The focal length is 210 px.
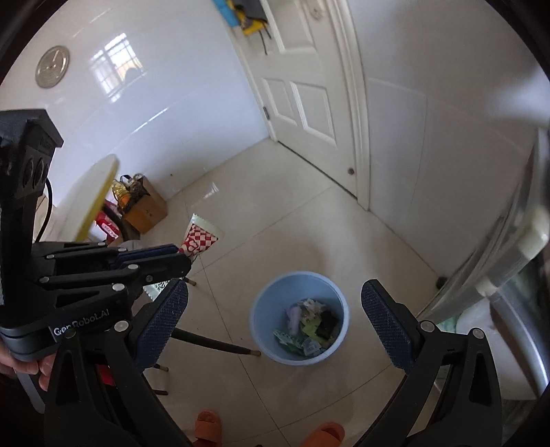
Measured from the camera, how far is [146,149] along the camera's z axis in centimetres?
116.7

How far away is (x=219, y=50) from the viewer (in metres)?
0.977

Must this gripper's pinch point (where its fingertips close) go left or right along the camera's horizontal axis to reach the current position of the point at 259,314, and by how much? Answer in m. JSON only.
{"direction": "left", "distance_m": 0.036}

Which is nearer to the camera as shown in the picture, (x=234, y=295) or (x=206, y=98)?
(x=234, y=295)

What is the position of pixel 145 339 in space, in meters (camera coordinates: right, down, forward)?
(-0.050, 0.046, 0.064)

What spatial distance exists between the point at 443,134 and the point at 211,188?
128.9 centimetres

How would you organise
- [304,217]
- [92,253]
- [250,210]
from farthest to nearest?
1. [250,210]
2. [304,217]
3. [92,253]

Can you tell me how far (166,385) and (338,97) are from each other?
52.15 inches

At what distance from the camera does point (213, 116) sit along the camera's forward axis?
49.86 inches

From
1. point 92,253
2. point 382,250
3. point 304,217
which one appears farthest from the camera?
point 304,217

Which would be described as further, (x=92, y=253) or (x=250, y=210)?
(x=250, y=210)

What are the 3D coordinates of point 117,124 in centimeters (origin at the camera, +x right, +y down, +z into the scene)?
(-97.0, -61.4, 96.3)

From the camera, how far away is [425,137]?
0.397 metres

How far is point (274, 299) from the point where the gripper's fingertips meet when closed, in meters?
0.495

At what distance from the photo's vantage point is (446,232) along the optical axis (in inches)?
19.18

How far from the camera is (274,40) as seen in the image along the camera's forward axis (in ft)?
2.138

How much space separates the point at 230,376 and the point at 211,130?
4.636 feet

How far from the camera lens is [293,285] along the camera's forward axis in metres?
0.595

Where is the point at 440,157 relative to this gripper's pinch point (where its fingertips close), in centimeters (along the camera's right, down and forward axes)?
(41.3, -19.6, 25.6)

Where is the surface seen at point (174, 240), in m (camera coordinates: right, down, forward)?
(-0.574, 0.104, 1.159)

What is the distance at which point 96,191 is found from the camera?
0.236m

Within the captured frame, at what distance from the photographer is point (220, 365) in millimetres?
666

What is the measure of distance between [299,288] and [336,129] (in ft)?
1.995

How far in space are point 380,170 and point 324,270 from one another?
43.0 centimetres

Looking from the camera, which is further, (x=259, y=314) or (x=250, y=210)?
(x=250, y=210)

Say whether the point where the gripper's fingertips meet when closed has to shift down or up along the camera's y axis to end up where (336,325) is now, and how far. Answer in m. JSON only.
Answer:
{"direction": "down", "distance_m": 0.299}

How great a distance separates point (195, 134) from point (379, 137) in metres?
1.161
